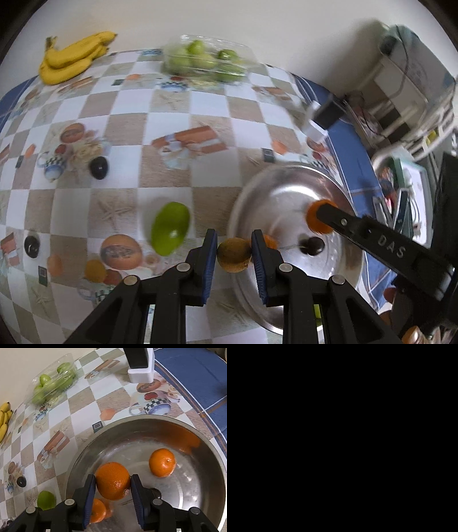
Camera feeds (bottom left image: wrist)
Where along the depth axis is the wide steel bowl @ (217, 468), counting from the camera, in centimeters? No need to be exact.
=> 12 cm
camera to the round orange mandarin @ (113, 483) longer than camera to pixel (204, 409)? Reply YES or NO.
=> NO
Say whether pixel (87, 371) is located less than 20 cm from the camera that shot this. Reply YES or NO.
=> NO
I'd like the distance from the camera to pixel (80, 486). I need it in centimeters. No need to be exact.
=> 19 cm
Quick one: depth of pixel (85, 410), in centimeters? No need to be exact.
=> 27 cm
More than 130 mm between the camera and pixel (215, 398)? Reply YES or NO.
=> YES
